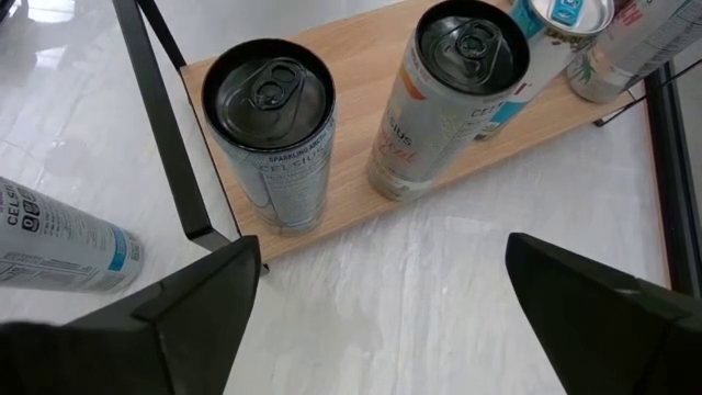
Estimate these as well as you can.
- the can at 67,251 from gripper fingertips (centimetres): 21.1
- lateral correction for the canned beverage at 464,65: right
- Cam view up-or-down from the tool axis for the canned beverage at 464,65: up
